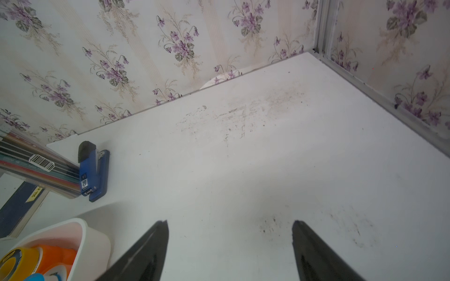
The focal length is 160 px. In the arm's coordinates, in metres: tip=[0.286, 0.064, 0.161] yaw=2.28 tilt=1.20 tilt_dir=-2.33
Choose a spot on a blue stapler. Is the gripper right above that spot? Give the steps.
Blue stapler: at (92, 160)
Spot straight below the gripper: (259, 262)
Offset right in the image ≈ -0.376 m
Offset up in the image ≈ 0.195 m
Image right, in the arm's axes = (cos(yaw), sin(yaw)) = (cos(2.28), sin(2.28)) = (-0.651, 0.759)
Image up, in the arm's axes = (-sin(yaw), cos(yaw)) = (-0.759, -0.651)
Move = offset right × image right + offset up × image up = -0.376 × (-0.651, 0.759) + 0.195 × (-0.759, -0.651) = (0.097, -0.412) m
Goal = tip + move = (0.286, 0.064) + (0.097, -0.412) = (0.383, -0.348) m
Length of the move = √(0.097² + (-0.412)²) = 0.423 m
Lined up (within 0.02 m)? 0.423 ≥ 0.02, so no
